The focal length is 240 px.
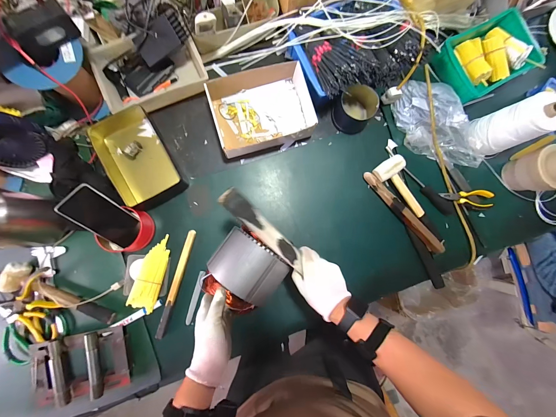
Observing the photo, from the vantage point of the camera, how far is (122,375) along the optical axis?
1.771 ft

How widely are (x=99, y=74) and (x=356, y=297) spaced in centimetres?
86.0

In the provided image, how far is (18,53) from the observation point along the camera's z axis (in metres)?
0.453

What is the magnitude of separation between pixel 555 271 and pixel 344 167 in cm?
106.7

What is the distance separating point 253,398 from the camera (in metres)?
0.499

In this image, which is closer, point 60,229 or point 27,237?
point 27,237

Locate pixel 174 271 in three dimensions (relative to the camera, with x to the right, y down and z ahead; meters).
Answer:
(-0.255, 0.156, 0.584)

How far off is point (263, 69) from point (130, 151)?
39.7cm

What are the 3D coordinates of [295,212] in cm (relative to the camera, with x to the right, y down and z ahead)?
(4.8, 1.1, 63.2)

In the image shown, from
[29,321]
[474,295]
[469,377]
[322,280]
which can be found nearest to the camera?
[322,280]

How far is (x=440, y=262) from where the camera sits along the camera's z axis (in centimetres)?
66.1

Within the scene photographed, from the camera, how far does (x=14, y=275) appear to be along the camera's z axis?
52.3 cm

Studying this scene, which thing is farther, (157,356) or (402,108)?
(402,108)

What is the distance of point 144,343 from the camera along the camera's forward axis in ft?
1.899

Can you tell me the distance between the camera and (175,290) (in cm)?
57.9

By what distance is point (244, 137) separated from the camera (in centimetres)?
63.6

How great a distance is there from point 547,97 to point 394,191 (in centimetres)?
37.4

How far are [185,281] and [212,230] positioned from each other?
14.1 centimetres

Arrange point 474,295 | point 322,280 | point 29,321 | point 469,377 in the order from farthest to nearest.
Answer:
point 469,377 > point 474,295 > point 29,321 > point 322,280

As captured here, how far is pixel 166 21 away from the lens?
21.45 inches

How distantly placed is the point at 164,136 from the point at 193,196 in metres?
0.176

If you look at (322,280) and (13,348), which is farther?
(13,348)

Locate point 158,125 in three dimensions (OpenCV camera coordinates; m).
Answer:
(-0.315, -0.219, 0.623)
